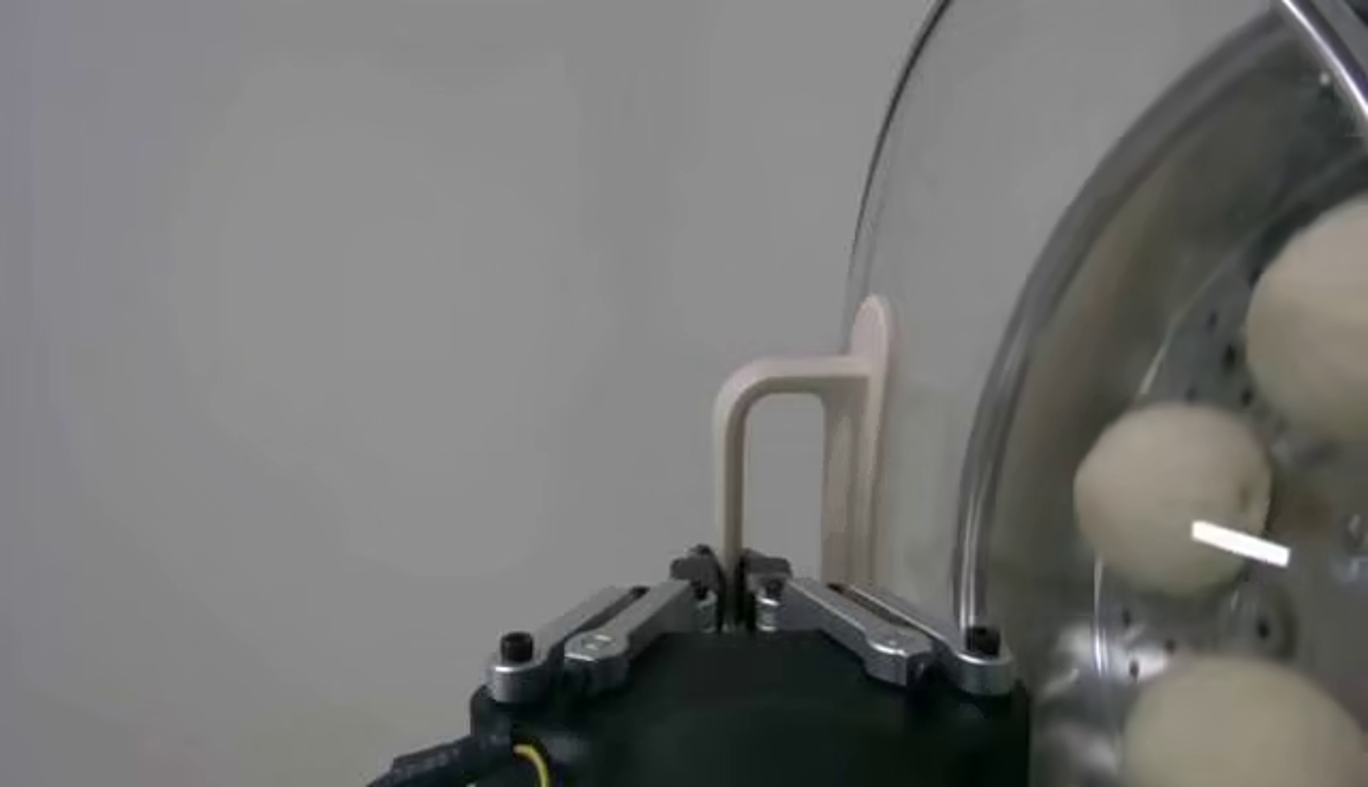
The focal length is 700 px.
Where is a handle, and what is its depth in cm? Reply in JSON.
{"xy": [789, 450], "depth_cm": 55.2}
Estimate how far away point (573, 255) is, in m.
0.538
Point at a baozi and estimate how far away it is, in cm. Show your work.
Location: (1170, 499)
Edge pixels: (1123, 579), (1222, 408)
Size in pixels = √((1222 − 1123)² + (579 − 408)²) = 198 px
Real size ≈ 7.7 cm
Depth = focal length × real size / size in pixels = 700 × 7.7 / 198 = 27.2 cm
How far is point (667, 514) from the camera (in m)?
0.567
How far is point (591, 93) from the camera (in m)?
0.516
